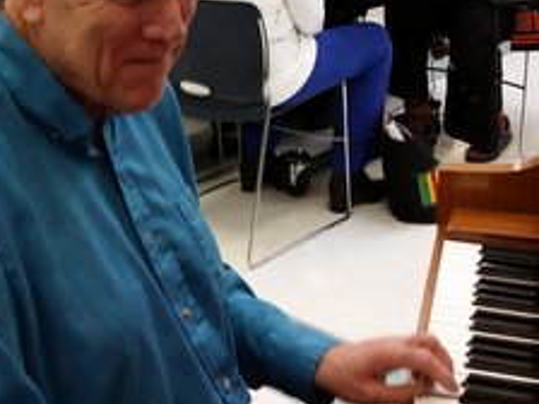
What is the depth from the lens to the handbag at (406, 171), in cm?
345.3
